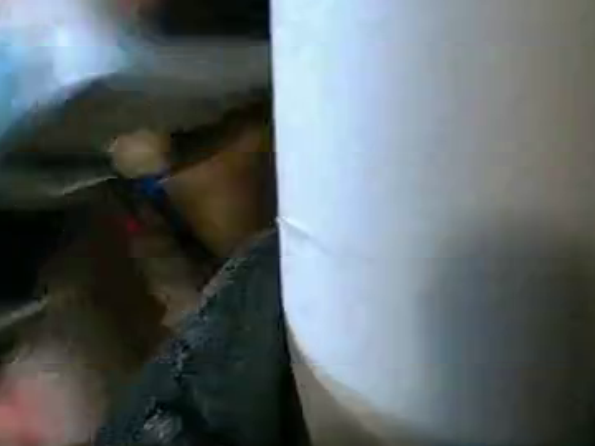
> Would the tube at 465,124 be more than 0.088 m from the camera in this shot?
no
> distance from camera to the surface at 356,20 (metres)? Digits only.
0.062
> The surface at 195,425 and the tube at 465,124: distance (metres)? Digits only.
0.039
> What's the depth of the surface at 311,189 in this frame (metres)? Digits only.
0.071
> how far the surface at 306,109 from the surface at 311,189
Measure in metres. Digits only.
0.009
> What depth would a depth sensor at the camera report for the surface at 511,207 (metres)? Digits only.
0.062
